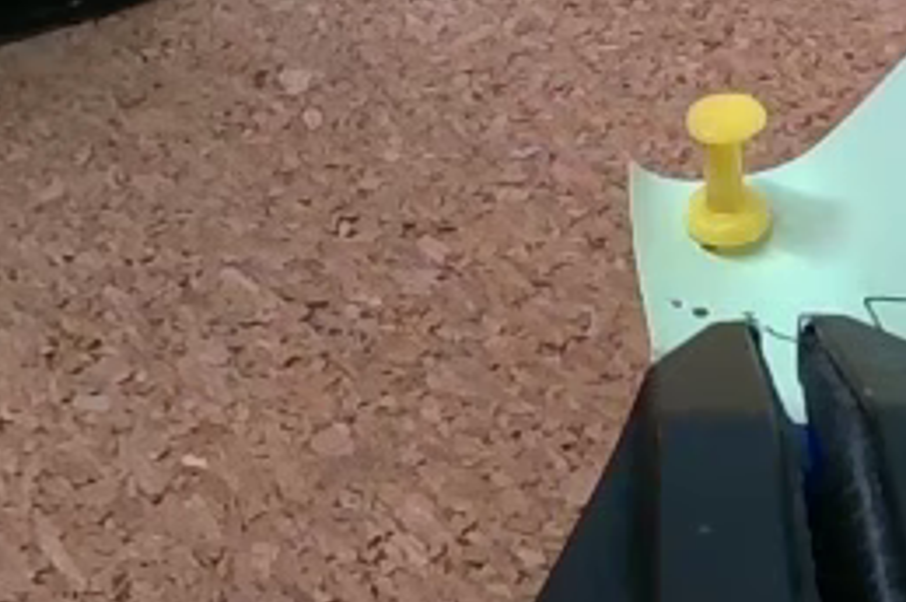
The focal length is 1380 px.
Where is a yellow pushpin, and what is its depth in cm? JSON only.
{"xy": [725, 222], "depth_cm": 12.2}
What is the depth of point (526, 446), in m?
0.11
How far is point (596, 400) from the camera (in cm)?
11.3
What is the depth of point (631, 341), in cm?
11.7
